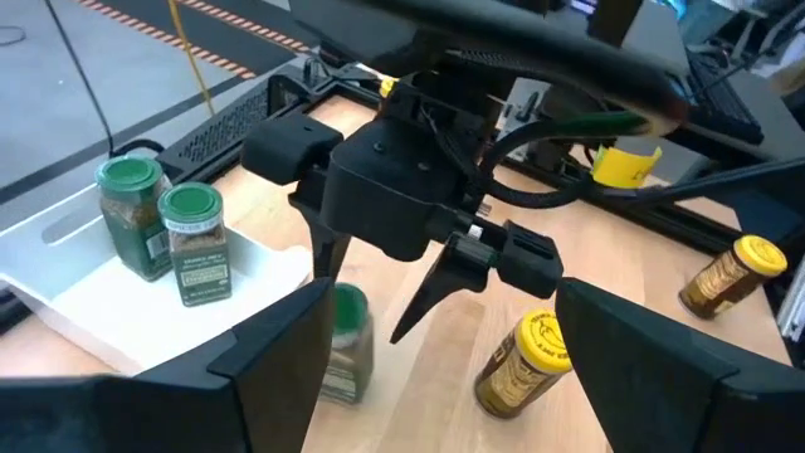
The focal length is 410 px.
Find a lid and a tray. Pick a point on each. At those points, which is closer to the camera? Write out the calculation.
Lid: at (537, 334), depth ≈ 30.1 cm
Tray: at (121, 315), depth ≈ 34.1 cm
Compare the depths: 30.1 < 34.1
Closer: lid
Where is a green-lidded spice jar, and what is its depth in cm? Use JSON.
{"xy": [191, 203], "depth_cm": 30.4}
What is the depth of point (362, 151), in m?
0.170
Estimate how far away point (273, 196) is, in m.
0.487
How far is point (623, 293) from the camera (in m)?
0.511
